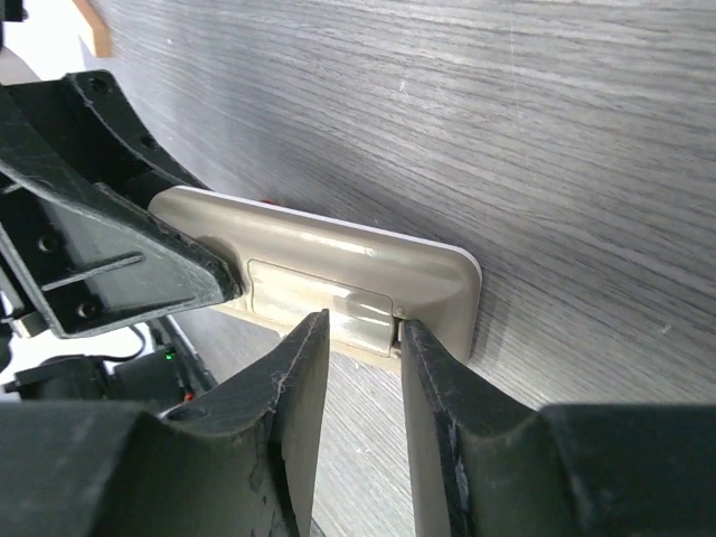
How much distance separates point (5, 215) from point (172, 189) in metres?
0.060

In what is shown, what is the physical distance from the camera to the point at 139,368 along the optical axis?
18.90 inches

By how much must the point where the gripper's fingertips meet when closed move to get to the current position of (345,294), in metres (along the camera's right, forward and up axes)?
(-0.006, 0.007, 0.009)

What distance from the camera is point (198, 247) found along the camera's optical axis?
0.175 meters

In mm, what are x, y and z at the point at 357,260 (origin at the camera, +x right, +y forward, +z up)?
(0, 152, 3)

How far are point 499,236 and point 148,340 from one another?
51.3cm

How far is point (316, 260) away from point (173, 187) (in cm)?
7.6

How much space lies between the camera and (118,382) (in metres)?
0.467

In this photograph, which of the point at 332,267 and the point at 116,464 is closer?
the point at 116,464

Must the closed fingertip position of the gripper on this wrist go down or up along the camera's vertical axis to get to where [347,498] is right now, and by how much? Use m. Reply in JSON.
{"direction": "down", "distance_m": 0.120}

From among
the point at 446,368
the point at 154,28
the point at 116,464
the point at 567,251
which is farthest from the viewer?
the point at 154,28

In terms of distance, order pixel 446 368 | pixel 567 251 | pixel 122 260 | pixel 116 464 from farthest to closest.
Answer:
pixel 122 260
pixel 567 251
pixel 446 368
pixel 116 464

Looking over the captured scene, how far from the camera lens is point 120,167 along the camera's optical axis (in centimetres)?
21.2

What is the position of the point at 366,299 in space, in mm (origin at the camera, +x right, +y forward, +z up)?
(3, 153, -10)

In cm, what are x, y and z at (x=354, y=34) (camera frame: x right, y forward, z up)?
(-0.1, 17.0, 8.3)

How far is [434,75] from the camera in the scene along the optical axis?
146 millimetres

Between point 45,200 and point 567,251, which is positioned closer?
point 567,251

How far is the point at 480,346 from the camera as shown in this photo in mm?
162

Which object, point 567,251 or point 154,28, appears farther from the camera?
point 154,28

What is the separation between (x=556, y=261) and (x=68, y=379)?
1.493 feet

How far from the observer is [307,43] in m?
0.194

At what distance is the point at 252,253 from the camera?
16.9cm

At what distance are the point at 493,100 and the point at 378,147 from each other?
5.3 centimetres

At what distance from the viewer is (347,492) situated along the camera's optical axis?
0.285 meters

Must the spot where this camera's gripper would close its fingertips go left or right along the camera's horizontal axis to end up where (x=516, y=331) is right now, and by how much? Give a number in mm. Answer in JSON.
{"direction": "right", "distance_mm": 47}

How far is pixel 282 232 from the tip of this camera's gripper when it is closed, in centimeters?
4.2
